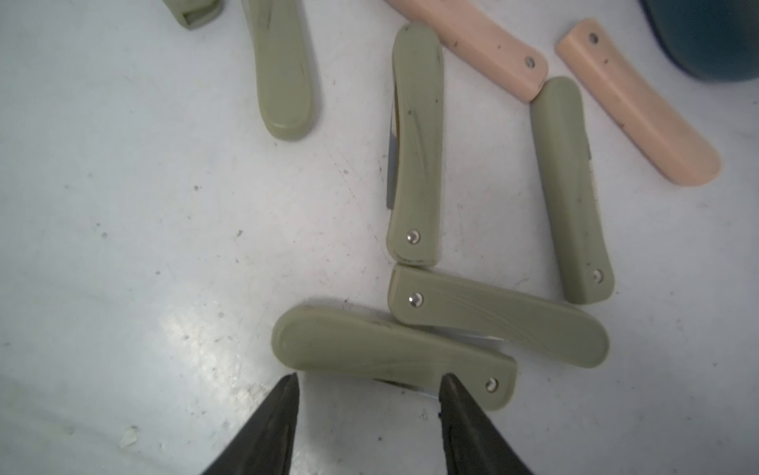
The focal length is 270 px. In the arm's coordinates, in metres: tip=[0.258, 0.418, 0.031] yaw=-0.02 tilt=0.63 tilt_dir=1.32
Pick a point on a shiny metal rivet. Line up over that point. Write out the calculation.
Shiny metal rivet: at (415, 299)
Where the gripper would land: (368, 382)
Gap right in the image ≈ 0.019 m
Gap up in the image ≈ 0.029 m
Image right, in the arm's axes = (cos(yaw), sin(yaw)) = (cos(-0.02), sin(-0.02)) = (1.000, -0.020)
Image up, in the arm's axes = (-sin(yaw), cos(yaw)) = (0.020, 1.000)
Move = gap right × image right + gap up × image up = 0.019 × (1.000, -0.020) + 0.029 × (0.020, 1.000) = (0.020, 0.029) m
Target = tip + move = (0.258, 0.418) + (0.020, 0.029) = (0.278, 0.447) m
Length of the move = √(0.020² + 0.029²) = 0.035 m
Lined up to begin with (within 0.02 m)? 0.035 ≥ 0.02, so no
